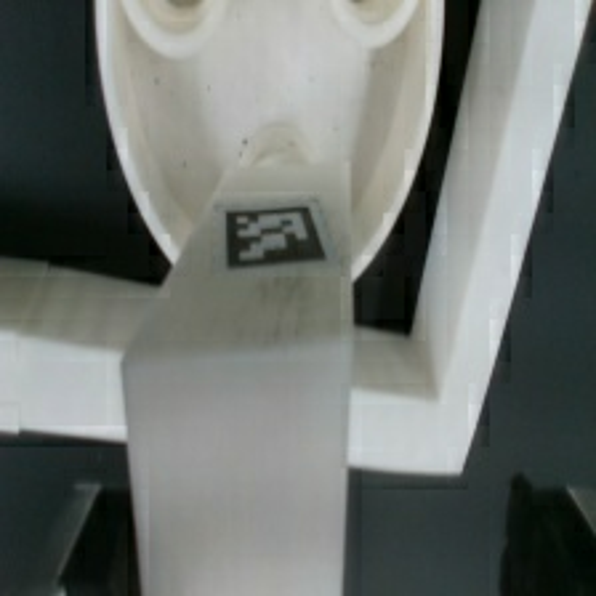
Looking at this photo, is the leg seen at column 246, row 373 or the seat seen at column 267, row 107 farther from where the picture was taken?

seat

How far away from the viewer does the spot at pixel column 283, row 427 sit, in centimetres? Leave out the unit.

6.9

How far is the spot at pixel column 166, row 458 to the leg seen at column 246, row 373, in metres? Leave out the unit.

0.015

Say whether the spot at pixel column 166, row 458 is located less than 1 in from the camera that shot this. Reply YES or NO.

NO

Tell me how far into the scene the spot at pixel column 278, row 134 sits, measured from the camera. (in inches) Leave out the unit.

5.9

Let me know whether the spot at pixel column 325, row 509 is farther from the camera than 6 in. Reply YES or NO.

NO

